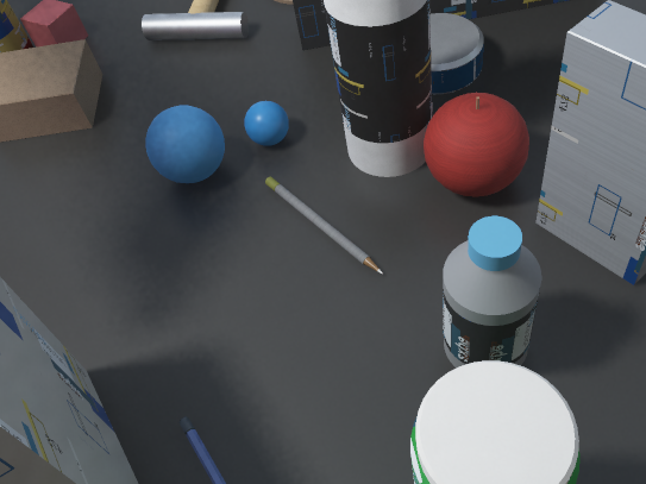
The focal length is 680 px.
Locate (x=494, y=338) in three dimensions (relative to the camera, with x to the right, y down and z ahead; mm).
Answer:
(105, 59, 415)

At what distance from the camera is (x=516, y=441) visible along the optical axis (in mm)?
292

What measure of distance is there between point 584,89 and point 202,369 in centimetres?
32.0

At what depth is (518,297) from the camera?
0.392 metres

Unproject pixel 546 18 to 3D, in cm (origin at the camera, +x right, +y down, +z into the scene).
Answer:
(22.6, -22.6, 69.0)

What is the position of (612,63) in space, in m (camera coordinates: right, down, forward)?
(0.164, -0.101, 0.386)

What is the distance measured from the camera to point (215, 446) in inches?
18.12

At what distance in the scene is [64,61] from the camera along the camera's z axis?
26.91 inches

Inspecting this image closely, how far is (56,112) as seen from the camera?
0.667 m

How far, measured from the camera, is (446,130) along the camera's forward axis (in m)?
0.516

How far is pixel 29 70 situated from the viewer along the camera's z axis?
0.682 meters

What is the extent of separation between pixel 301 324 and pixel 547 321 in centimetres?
17.9

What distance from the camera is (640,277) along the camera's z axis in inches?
19.21

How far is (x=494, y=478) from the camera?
284 mm
